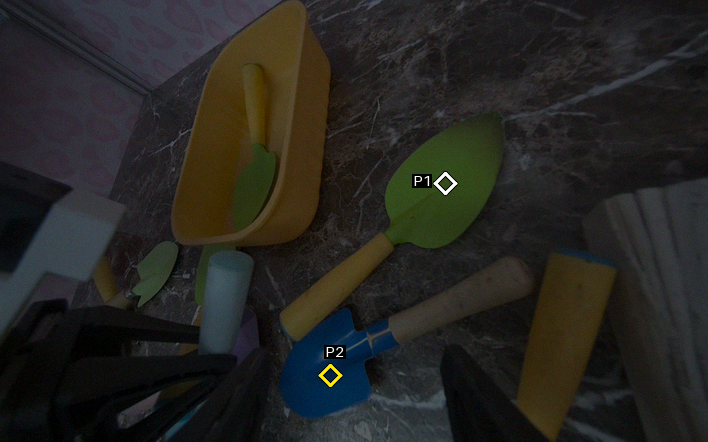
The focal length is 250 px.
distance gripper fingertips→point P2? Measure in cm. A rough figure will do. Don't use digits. Eleven centimetres.
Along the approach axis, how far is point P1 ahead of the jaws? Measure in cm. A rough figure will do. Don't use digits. Twelve centimetres.
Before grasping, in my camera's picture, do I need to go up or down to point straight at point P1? Up.
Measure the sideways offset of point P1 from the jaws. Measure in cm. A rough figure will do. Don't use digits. Right seven centimetres.
